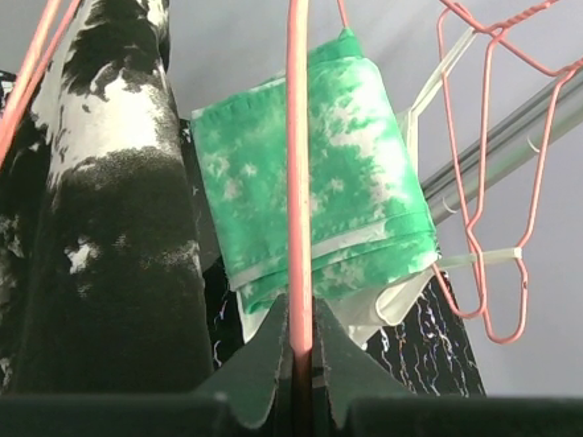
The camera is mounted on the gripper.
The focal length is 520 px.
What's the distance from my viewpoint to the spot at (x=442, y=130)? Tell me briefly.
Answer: Depth: 94.4 centimeters.
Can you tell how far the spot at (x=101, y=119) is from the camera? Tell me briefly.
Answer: Close to 19.6 centimeters.
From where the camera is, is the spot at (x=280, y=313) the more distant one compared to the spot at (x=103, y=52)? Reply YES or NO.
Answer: NO
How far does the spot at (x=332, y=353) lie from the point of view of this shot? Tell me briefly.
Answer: 9.8 centimeters or so.
